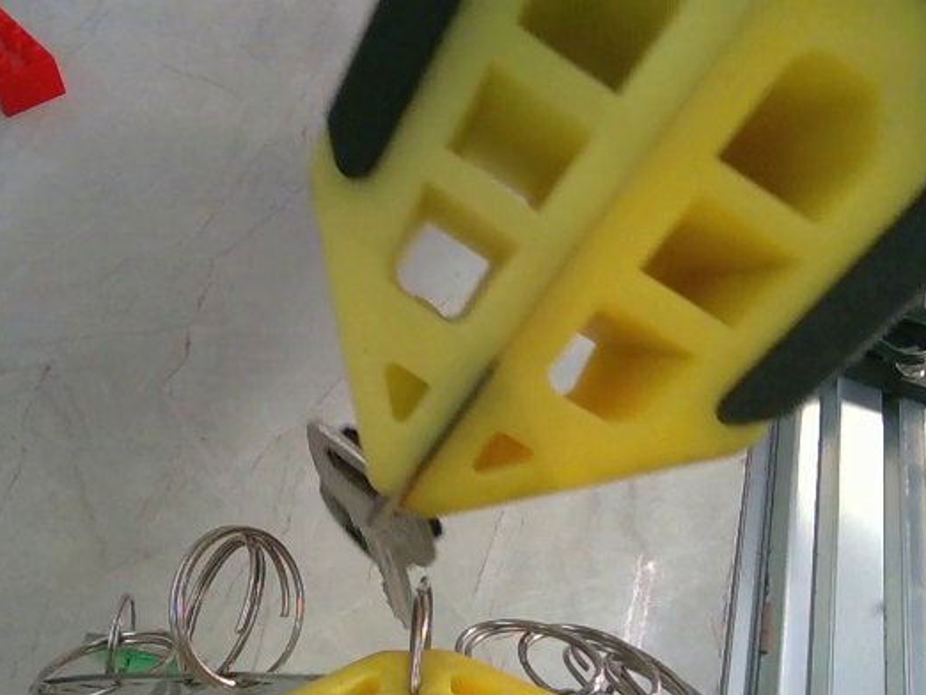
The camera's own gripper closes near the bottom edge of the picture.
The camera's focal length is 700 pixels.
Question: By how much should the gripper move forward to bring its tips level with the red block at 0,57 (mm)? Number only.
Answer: 296

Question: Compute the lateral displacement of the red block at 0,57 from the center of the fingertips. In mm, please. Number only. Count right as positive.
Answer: -191

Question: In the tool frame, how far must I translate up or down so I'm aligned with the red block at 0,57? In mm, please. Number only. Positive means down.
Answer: -87

